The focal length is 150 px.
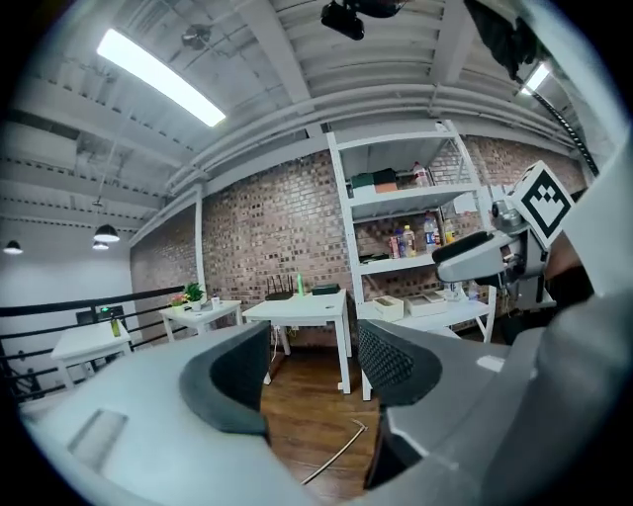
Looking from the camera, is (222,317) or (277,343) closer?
(277,343)

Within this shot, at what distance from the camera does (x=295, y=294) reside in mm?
1570

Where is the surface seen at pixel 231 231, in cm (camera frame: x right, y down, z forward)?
(-115.1, -24.6, 184.6)

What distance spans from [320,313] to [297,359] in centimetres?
98.6

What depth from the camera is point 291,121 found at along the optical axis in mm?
1263

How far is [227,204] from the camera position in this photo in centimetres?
188.3

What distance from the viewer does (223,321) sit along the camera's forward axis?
1.866 metres

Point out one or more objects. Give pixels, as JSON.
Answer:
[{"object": "handle", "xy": [336, 453]}]

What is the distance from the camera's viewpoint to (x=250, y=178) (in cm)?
180.2

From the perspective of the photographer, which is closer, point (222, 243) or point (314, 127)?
point (314, 127)

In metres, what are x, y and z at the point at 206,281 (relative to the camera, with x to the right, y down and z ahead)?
(-1.707, 0.483, 1.960)

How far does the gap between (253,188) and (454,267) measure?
2.093 m

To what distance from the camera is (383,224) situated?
139.8 centimetres

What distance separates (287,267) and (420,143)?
1.695 m

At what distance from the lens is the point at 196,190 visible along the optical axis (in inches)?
74.48

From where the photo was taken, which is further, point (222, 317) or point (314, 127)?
point (222, 317)

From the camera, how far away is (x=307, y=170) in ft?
5.285

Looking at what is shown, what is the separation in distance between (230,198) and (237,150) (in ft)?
2.150
